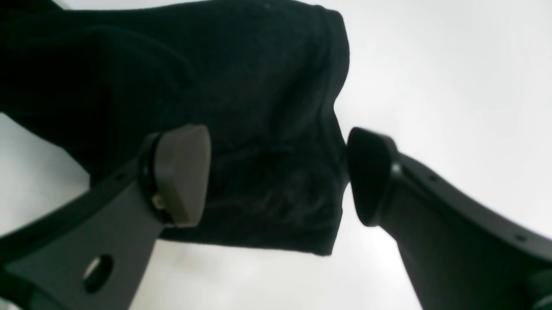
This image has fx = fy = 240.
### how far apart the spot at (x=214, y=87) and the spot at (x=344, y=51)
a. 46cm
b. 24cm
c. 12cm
c.

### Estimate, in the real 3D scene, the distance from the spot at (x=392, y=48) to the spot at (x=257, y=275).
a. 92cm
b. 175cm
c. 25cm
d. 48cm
c.

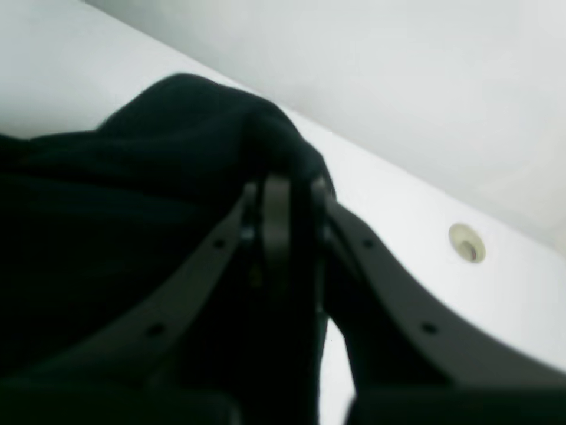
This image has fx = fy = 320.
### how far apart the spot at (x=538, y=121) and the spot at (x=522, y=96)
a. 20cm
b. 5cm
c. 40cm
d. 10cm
b.

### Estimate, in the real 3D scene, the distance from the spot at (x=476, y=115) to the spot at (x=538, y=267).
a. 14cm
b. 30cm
b.

